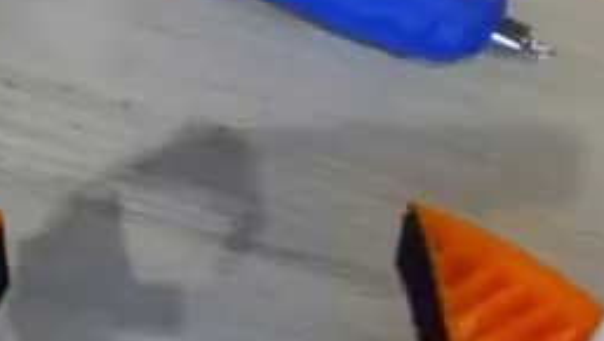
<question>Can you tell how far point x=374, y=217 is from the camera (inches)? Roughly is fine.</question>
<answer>Maybe 13 inches.</answer>
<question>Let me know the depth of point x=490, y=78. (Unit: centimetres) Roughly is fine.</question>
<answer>Around 35 centimetres.</answer>
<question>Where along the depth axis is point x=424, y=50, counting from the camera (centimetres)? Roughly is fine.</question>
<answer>Roughly 31 centimetres from the viewpoint.</answer>
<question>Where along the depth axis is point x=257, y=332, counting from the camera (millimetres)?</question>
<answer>Somewhere near 332 millimetres.</answer>
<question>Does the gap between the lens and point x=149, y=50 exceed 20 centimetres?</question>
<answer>yes</answer>
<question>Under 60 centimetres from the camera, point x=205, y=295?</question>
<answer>yes</answer>
